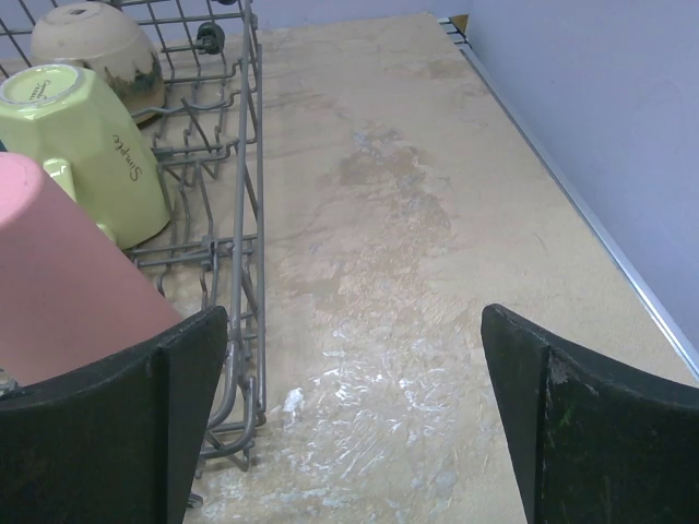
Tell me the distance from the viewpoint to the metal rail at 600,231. Depth: 35.0 cm.
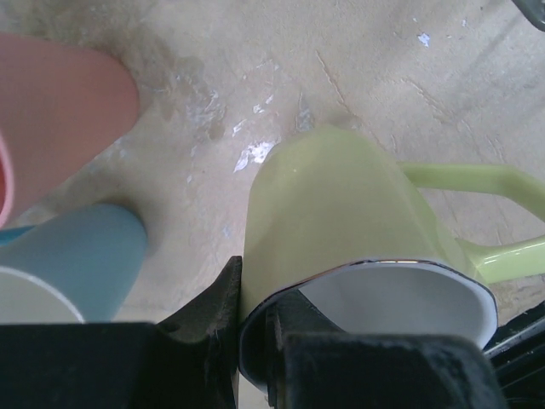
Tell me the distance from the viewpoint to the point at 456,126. Depth: 21.9 cm.
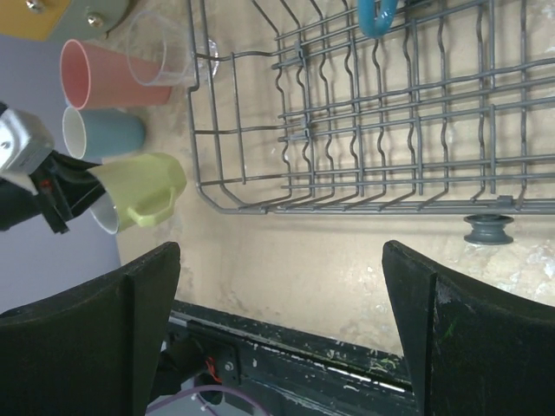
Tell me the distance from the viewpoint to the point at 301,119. Depth: 39.1 cm.
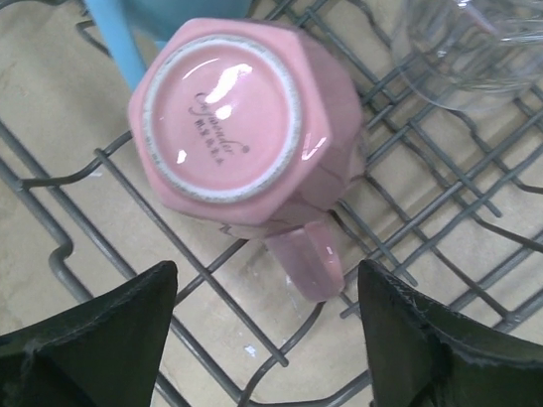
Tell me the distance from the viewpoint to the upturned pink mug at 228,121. Depth: 10.9 cm.
